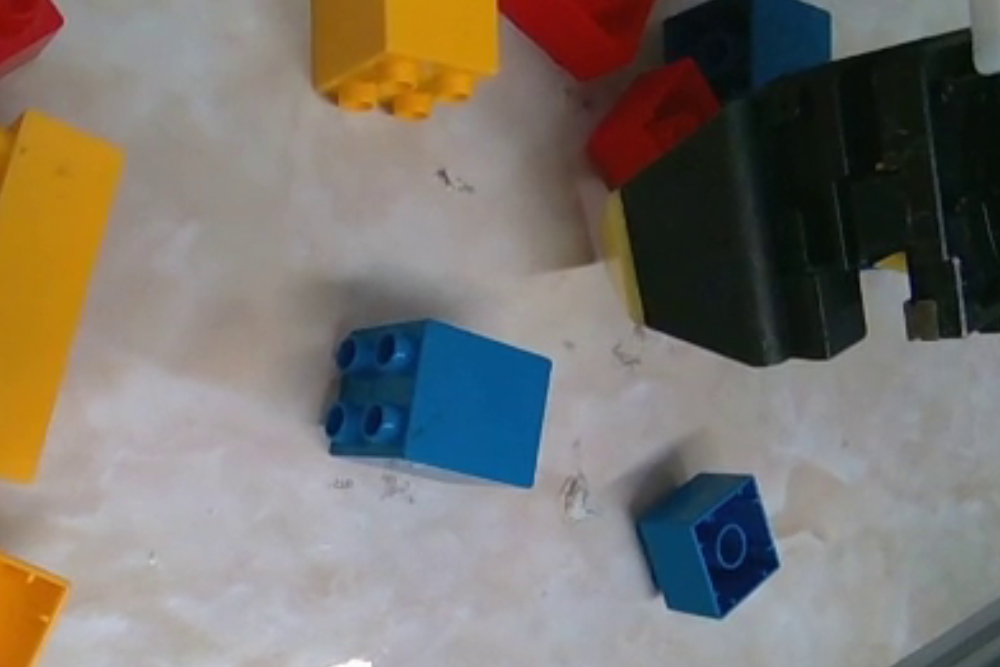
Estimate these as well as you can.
Picture this frame reflected across its horizontal center line. On which side of the blue lego at [449, 398], left or right, does the blue brick at [754, 34] land? right
Once the picture is rotated 180 degrees, which would have the smaller top-origin y pixel value, the blue brick at [754, 34] or the blue lego at [449, 398]? the blue lego
If this photo were flipped upside down, would the blue lego at [449, 398] appear above the blue brick at [754, 34]? yes
In pixel coordinates, is x of the blue brick at [754, 34] minus x of the blue lego at [449, 398] negative or positive? positive
